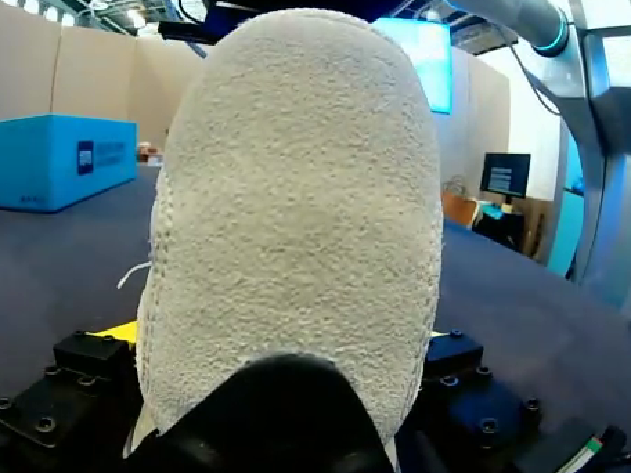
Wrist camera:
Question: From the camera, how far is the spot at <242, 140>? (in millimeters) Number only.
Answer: 54

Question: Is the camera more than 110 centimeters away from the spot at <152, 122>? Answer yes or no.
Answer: Yes.

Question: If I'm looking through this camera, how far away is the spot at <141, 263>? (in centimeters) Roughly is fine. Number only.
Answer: 21

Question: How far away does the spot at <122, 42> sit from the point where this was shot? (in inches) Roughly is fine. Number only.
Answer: 68

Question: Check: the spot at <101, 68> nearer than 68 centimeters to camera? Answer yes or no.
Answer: No.

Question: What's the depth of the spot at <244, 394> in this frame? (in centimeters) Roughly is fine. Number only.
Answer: 5

